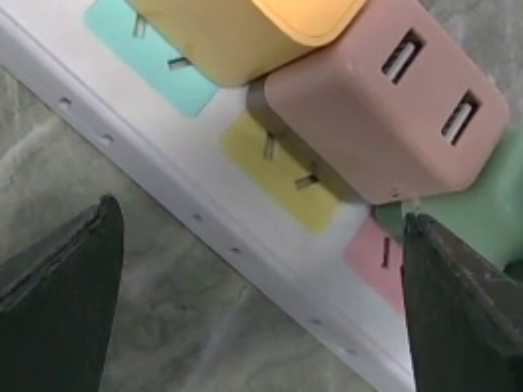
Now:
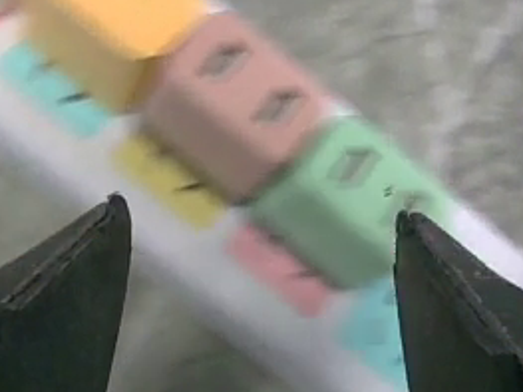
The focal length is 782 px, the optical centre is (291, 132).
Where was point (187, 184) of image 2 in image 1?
[301, 176]
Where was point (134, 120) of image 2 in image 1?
[246, 96]
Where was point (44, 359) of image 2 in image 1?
on the gripper
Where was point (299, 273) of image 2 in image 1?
hidden
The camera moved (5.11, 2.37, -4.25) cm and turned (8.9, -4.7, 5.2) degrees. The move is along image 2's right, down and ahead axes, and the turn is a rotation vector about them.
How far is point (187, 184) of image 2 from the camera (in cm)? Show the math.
Same point in image 1: (301, 176)
Lens distortion: small
Corrected for the turn = (301, 176) rotated by (-8.9, 4.7, -5.2) degrees = (376, 296)
Disparity in x = 376 - 187 = 189 px
Pixels from centre = 376 - 291 = 85 px
Depth = (focal length * move right - pixels from centre * move ahead) / disparity = (782 * 5.11 - 85 * (-4.25)) / 189 = (3996.02 - (-361.25)) / 189 = 4357.27 / 189 = 23.1 cm
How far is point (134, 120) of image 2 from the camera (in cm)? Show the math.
Same point in image 1: (246, 96)
Lens distortion: small
Corrected for the turn = (246, 96) rotated by (-8.9, 4.7, -5.2) degrees = (313, 219)
Disparity in x = 313 - 134 = 179 px
Pixels from centre = 313 - 291 = 22 px
Depth = (focal length * move right - pixels from centre * move ahead) / disparity = (782 * 5.11 - 22 * (-4.25)) / 179 = (3996.02 - (-93.5)) / 179 = 4089.52 / 179 = 22.8 cm
